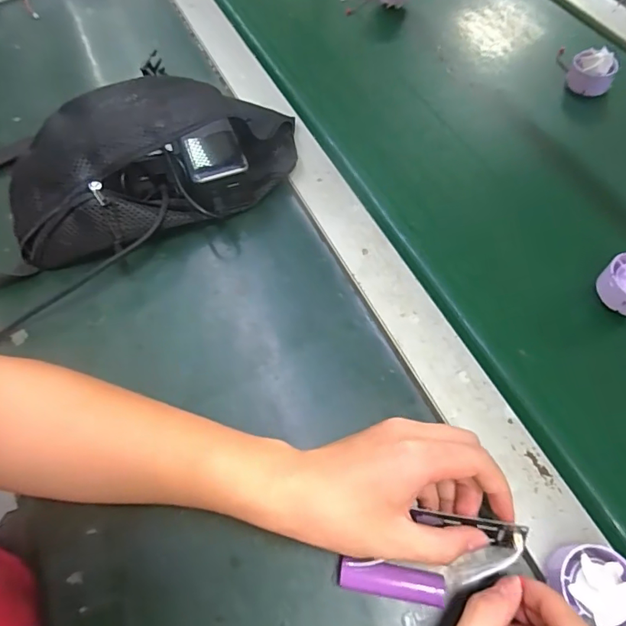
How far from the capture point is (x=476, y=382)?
37.1 centimetres

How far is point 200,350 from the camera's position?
413 mm

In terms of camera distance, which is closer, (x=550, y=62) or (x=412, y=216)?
(x=412, y=216)

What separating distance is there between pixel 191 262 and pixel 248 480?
8.79 inches

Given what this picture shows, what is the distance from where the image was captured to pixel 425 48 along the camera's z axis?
0.59 metres

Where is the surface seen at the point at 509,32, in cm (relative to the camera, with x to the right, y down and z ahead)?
(24.8, -35.3, 56.5)

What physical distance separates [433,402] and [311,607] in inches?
6.32

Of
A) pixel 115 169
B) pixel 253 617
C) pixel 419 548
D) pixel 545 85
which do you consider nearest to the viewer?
pixel 419 548

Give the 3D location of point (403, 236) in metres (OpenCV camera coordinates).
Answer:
(0.088, -0.076, 0.454)

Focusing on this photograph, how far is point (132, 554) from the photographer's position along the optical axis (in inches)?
13.69

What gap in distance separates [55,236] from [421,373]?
1.118ft

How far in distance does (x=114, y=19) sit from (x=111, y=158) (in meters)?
0.39

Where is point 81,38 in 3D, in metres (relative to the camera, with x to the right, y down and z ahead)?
(-0.313, -0.372, 0.623)

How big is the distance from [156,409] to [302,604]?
6.34 inches

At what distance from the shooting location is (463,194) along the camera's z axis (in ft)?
1.53

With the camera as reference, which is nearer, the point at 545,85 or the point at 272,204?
the point at 272,204

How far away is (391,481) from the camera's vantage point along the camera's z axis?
27.7 cm

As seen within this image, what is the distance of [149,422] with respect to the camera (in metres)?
0.33

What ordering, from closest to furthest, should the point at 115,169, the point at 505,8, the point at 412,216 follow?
1. the point at 115,169
2. the point at 412,216
3. the point at 505,8

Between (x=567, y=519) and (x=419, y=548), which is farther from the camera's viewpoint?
(x=567, y=519)

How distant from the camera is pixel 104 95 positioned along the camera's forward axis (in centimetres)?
44.1

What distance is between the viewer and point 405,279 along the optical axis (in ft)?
1.36

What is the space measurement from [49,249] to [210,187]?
6.18 inches
